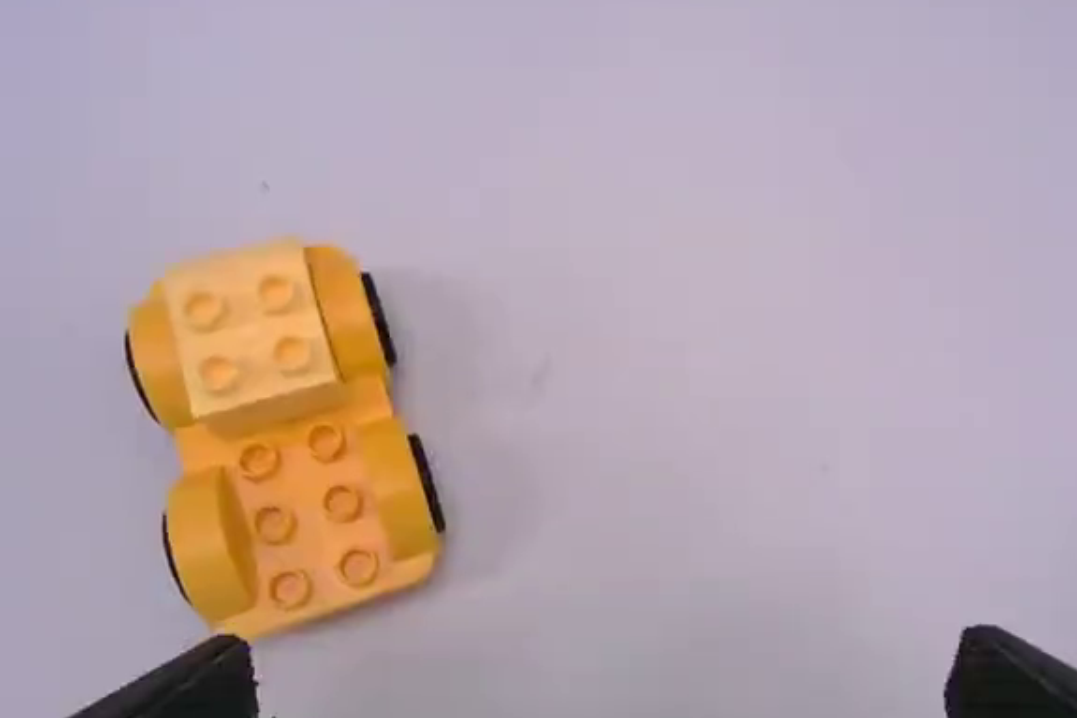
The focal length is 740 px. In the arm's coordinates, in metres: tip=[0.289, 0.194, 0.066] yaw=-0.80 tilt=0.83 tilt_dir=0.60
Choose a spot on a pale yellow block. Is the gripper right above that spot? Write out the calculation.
Pale yellow block: at (242, 332)
Going straight down, the gripper lands at: (538, 678)
Error right in the image ≈ -0.074 m
Error up in the image ≈ 0.076 m
Image right, in the arm's axes = (cos(yaw), sin(yaw)) = (cos(-0.80), sin(-0.80)) = (0.697, -0.717)
Image up, in the arm's axes = (-sin(yaw), cos(yaw)) = (0.717, 0.697)
Move = error right · image right + error up · image up = -0.074 · (0.697, -0.717) + 0.076 · (0.717, 0.697) = (0.003, 0.106) m
Target = tip + move = (0.289, 0.194) + (0.003, 0.106) = (0.292, 0.300) m
Length of the move = √(0.003² + 0.106²) = 0.106 m
Lined up (within 0.02 m)? 0.106 ≥ 0.02, so no
